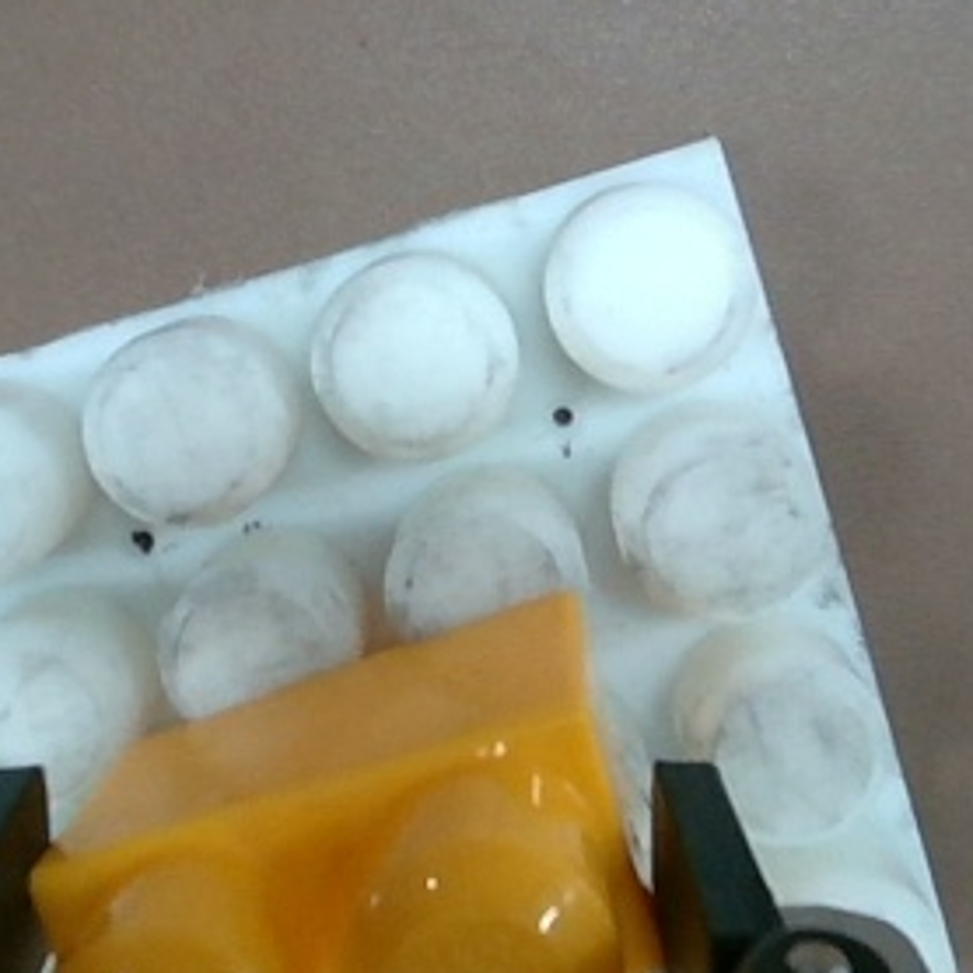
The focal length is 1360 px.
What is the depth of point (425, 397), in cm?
16.7
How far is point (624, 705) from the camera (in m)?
0.181
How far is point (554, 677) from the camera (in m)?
0.146
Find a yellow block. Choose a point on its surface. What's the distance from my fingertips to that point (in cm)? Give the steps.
Where the fingertips would meet: at (352, 818), depth: about 16.4 cm
Yellow block: at (351, 866), depth: about 13.5 cm
Forward = object depth - fingertip depth = 13.5 - 16.4 = -2.9 cm
Right of the fingertips: about 0.2 cm
Down from the fingertips: about -0.6 cm
Straight-line distance = sqrt(forward^2 + right^2 + down^2) = sqrt((-2.9)^2 + 0.2^2 + (-0.6)^2) = 3.0 cm
